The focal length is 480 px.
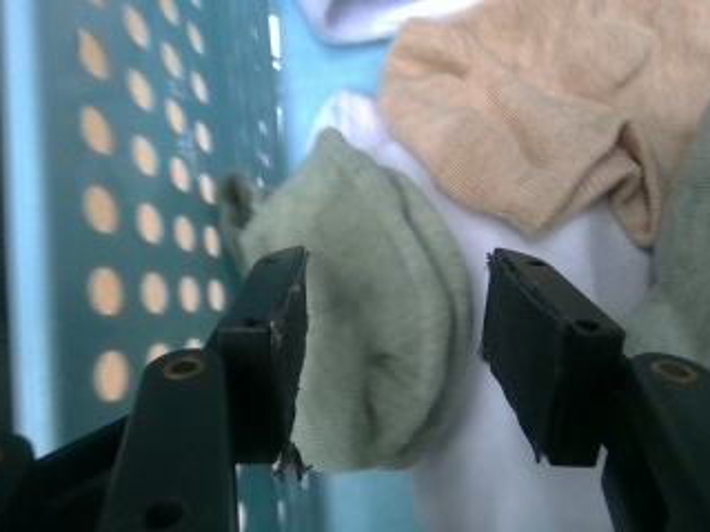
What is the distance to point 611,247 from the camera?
0.414 feet

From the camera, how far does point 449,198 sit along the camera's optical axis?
0.409 ft

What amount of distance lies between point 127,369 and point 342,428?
0.161ft

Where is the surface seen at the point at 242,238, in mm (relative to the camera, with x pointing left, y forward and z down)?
(30, 127, -7)

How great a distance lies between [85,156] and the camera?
8.4 centimetres

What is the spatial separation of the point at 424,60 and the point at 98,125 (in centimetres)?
9.0

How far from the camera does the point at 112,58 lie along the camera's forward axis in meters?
0.096

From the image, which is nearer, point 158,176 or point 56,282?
point 56,282

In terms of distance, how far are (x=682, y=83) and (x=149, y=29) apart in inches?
5.41

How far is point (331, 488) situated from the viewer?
14.1 centimetres

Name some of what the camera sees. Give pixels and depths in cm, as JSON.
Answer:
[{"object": "green sock", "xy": [380, 333], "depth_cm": 11.2}]

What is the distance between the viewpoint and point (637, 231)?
12.6cm

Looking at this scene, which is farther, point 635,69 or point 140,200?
point 635,69

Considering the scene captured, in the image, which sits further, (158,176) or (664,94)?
(664,94)

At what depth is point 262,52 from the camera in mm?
157

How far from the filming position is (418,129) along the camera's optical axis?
0.420ft

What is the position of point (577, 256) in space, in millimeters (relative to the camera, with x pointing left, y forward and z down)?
(-57, 124, -3)
